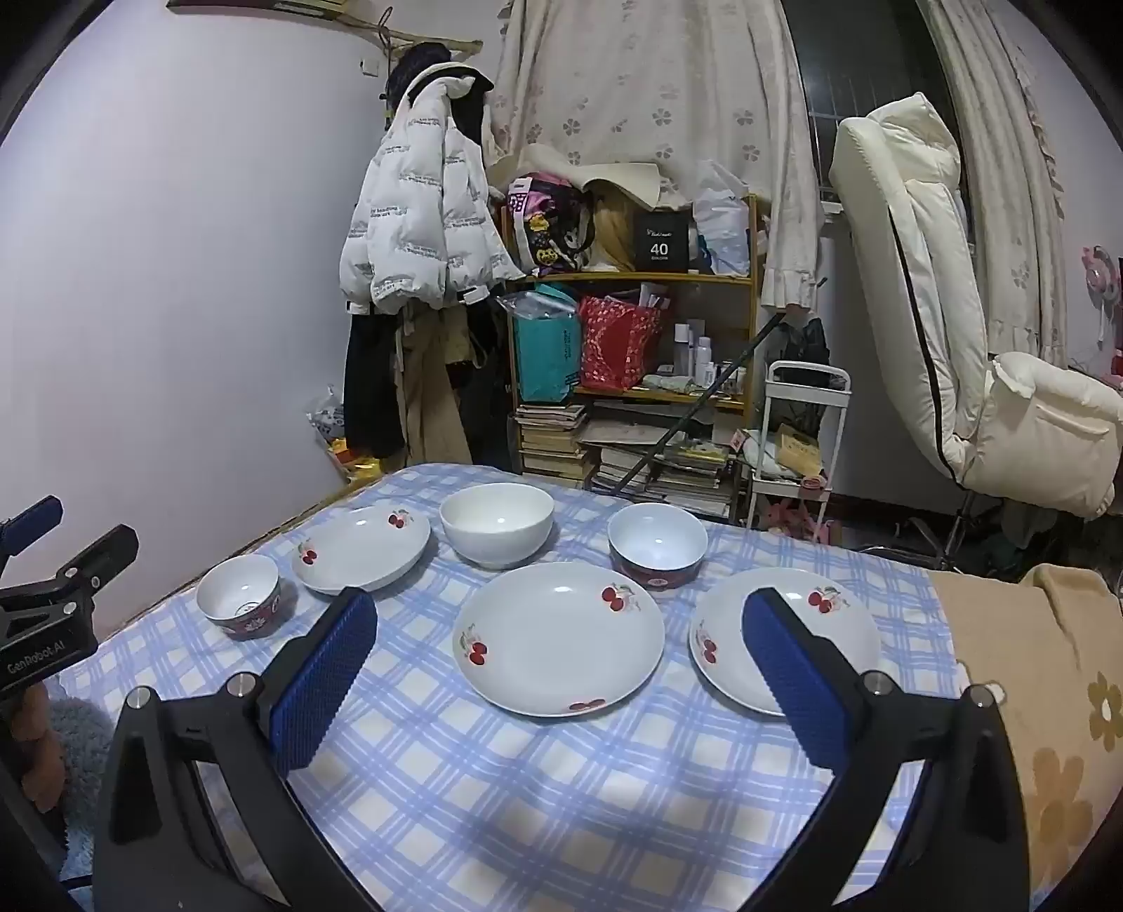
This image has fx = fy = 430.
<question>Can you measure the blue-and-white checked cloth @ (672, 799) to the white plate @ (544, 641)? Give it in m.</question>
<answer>About 0.192 m, straight-line.</answer>
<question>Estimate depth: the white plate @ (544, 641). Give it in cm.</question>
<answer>About 38.1 cm.</answer>
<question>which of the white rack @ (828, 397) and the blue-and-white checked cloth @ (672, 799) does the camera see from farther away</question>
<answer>the white rack</answer>
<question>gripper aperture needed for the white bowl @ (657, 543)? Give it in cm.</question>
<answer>My estimate is 11.0 cm.</answer>
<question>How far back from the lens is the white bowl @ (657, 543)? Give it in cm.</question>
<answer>Around 49.5 cm.</answer>
